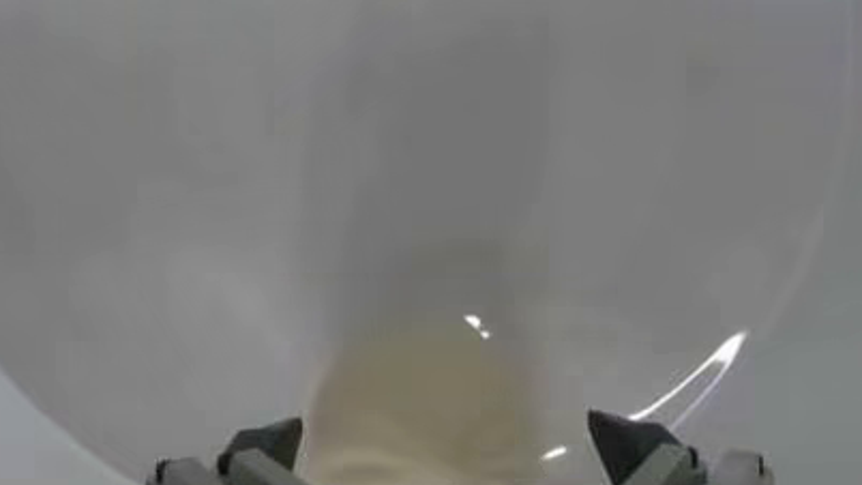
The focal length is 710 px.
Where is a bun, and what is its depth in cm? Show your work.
Location: (434, 398)
Opposite edges: (307, 406), (534, 406)
Span in the image = 534 - 307 = 227 px
Physical span ~ 8.6 cm
Depth = focal length * physical span / span in the image = 710 * 8.6 / 227 = 26.9 cm
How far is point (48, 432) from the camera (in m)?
0.256
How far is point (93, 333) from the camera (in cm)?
23.8
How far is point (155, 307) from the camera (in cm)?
24.4
